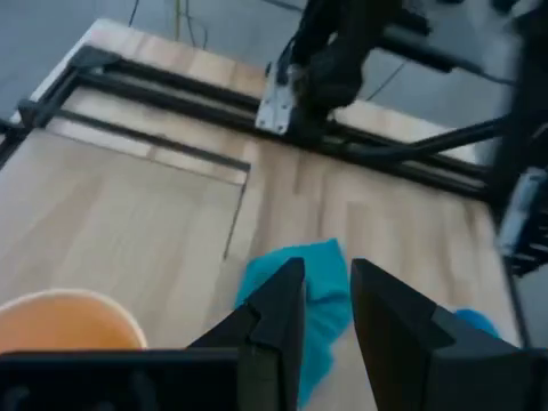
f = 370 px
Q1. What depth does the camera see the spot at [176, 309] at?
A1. 30.7 centimeters from the camera.

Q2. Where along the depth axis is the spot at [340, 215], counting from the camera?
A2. I'd estimate 57.2 centimeters.

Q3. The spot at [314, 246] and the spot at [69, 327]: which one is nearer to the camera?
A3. The spot at [69, 327] is the nearer one.

